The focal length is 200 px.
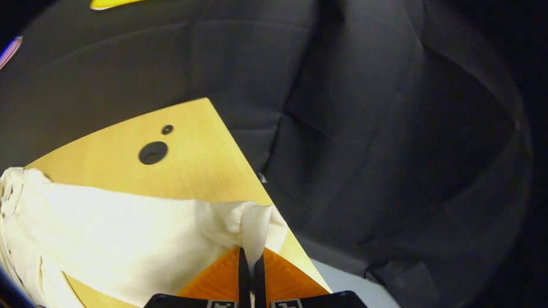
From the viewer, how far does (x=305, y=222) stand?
692 millimetres

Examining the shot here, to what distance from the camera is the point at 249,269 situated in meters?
0.101

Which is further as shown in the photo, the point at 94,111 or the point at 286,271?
the point at 94,111

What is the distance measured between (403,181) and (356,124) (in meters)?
0.228

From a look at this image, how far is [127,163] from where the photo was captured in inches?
9.34

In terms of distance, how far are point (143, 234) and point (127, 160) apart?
0.511 ft

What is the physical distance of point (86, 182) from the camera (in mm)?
191

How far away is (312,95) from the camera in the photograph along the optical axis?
47.3cm

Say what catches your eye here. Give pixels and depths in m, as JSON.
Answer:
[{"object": "desk", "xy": [199, 134], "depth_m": 0.308}, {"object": "sleeve", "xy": [122, 236], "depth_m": 0.145}]

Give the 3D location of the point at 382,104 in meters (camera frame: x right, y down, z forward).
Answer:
(0.256, -0.133, 0.379)

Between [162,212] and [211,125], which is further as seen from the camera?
[211,125]

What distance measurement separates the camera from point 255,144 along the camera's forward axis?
23.71 inches

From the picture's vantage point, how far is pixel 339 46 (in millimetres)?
364

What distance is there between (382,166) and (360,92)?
0.735 feet

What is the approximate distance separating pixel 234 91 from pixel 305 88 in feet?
0.613

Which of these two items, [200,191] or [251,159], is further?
[251,159]

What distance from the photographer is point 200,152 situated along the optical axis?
0.276 meters

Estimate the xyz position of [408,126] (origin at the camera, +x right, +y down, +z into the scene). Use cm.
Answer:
(32.6, -8.2, 37.2)
